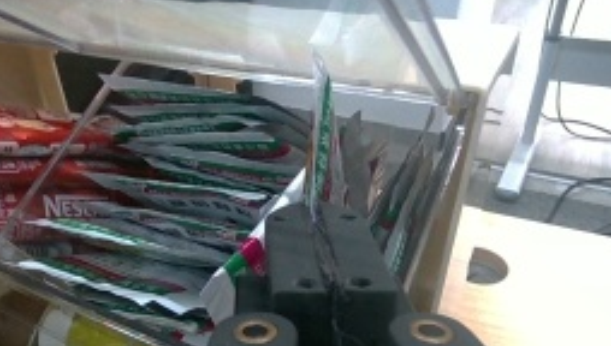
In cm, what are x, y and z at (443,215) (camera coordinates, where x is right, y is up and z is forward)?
(3.9, -1.2, 15.2)

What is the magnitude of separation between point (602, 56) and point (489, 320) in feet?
5.147

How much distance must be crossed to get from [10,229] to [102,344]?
115 mm

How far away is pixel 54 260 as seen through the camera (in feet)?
0.569

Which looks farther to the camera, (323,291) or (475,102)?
(475,102)

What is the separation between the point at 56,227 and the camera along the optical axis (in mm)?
172

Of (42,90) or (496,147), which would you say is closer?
(42,90)

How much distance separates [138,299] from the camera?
5.71 inches

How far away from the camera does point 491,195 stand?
1699 millimetres

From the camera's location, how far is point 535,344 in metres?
0.383

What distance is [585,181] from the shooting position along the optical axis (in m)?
1.760

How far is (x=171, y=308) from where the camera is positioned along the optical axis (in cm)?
14.0

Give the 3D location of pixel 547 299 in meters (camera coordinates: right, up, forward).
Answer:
(0.192, -0.101, 0.424)

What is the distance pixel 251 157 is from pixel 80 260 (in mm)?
70

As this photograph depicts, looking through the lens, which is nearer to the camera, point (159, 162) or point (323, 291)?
point (323, 291)

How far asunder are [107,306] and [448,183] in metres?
0.103

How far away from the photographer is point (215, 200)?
17.4cm
